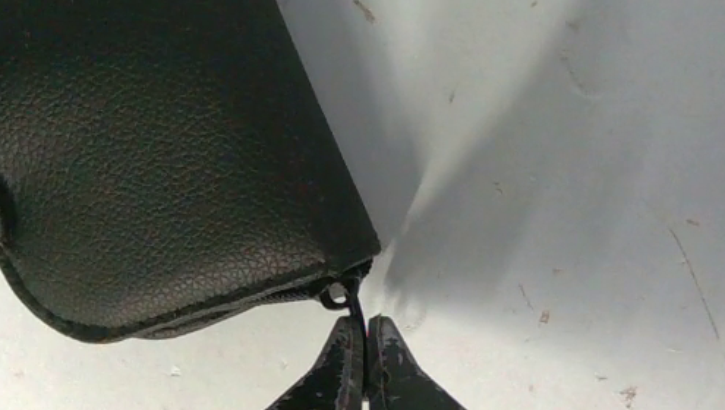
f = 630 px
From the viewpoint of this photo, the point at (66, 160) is 156 mm away.
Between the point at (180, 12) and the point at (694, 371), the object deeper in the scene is the point at (180, 12).
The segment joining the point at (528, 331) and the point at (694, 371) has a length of 36 mm.
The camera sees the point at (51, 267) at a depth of 161 mm.
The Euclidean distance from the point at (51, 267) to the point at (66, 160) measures 28 mm.
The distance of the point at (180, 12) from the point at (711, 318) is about 137 mm.
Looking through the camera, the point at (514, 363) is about 146 mm away.
